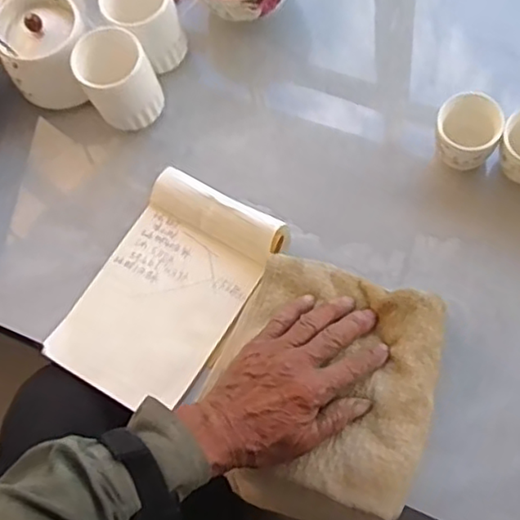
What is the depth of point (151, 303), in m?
0.518
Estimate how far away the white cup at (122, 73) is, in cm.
56.3
